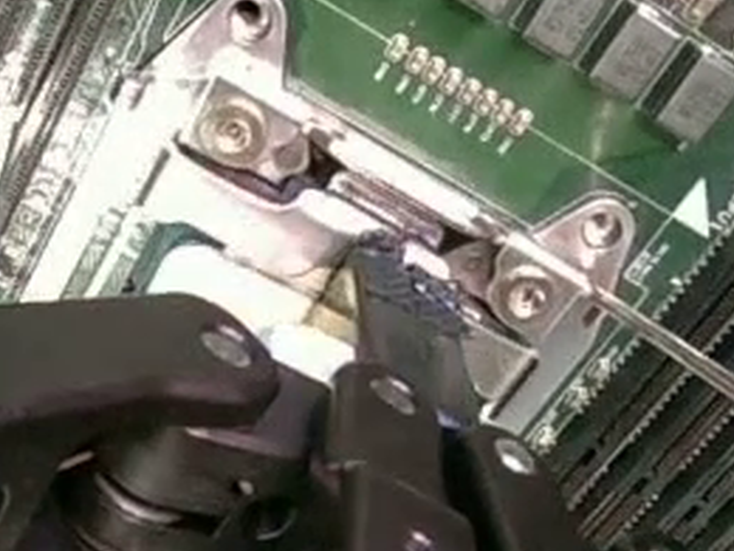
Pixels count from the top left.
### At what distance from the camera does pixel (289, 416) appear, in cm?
It's 11.7cm away.

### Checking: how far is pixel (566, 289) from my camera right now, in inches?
That's 6.2in.

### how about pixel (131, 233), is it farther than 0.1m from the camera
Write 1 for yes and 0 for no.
1

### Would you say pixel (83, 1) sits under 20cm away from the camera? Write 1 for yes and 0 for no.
1

